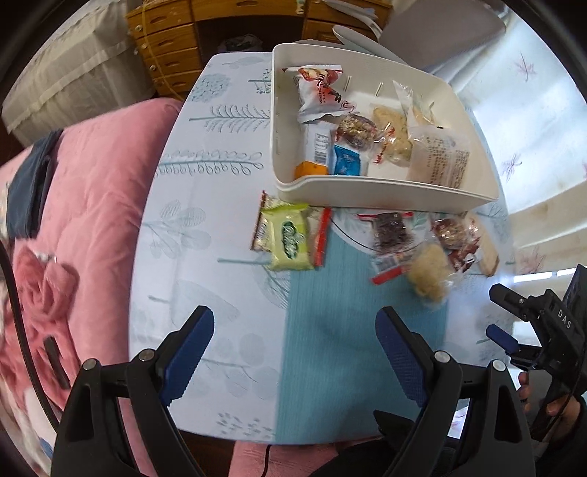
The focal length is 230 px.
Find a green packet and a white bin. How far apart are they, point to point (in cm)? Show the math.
Green packet: at (288, 232), depth ≈ 23.5 cm
White bin: at (396, 192), depth ≈ 21.8 cm
Offset across the image ≈ 12.3 cm
Depth offset = 23.5 − 21.8 = 1.7 cm
Distance = √(offset across the image² + depth offset²) = √(12.3² + 1.7²) = 12.4 cm
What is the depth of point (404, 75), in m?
0.264
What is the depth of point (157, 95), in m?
1.004
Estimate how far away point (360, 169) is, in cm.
26.6
